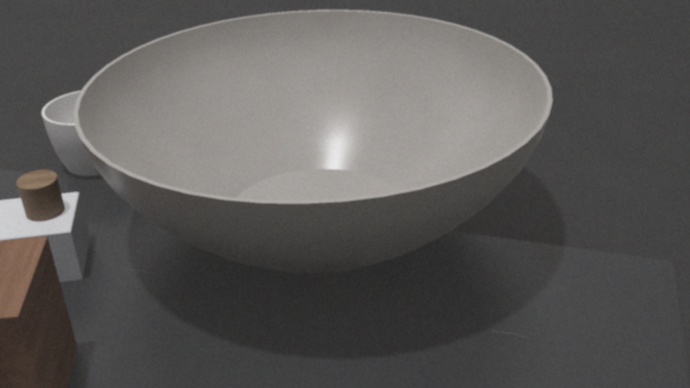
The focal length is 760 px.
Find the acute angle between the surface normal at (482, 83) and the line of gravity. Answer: 59°
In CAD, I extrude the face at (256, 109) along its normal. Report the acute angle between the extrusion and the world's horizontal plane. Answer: 45°
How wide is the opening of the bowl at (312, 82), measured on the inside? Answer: 232 millimetres
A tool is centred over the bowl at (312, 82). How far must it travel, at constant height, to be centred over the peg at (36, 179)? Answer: 143 millimetres
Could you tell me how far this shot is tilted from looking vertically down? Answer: 59°
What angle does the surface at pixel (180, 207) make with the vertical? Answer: 10°
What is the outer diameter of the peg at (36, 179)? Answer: 20 millimetres
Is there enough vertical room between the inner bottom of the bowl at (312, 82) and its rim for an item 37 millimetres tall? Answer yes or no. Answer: yes
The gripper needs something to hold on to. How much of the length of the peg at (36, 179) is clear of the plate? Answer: 19 millimetres
